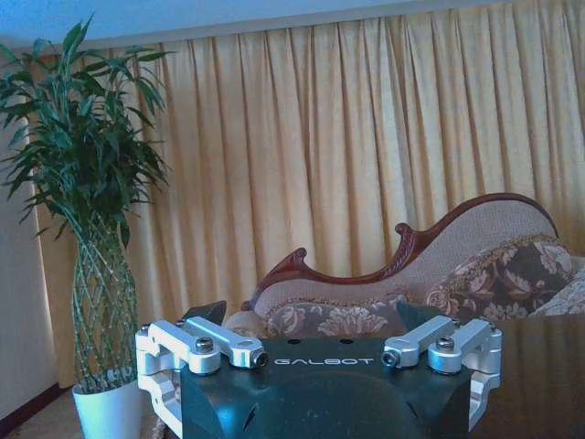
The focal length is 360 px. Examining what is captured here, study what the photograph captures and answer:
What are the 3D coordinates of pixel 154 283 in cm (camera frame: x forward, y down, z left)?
(246.5, 40.4, 96.1)

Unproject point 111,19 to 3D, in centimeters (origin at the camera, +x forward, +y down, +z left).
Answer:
(203.1, -116.2, 103.6)

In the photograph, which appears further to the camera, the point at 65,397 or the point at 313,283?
the point at 65,397

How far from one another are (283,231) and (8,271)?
68.72 inches

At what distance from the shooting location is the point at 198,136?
247.0 centimetres

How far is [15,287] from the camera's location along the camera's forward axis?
89.03 inches

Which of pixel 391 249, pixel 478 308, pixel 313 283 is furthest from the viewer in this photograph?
pixel 391 249

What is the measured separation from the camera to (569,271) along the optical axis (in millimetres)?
1603

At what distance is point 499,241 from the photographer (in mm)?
1765

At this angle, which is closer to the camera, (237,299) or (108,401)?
(108,401)

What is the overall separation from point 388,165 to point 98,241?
179.9 cm

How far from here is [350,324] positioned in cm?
164.9

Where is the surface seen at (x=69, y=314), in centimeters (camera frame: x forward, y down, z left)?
(247.4, 62.3, 155.1)

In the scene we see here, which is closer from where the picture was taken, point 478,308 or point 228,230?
point 478,308

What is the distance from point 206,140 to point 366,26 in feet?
4.397

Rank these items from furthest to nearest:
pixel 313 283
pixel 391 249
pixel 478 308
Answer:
pixel 391 249 → pixel 313 283 → pixel 478 308

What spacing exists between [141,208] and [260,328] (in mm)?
1329

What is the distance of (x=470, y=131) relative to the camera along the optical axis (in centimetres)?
246.6

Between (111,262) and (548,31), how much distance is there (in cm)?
313.0

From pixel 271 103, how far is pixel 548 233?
1.817 metres

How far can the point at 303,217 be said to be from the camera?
8.004ft

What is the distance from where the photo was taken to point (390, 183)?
95.35 inches

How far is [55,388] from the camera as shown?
2.457 metres
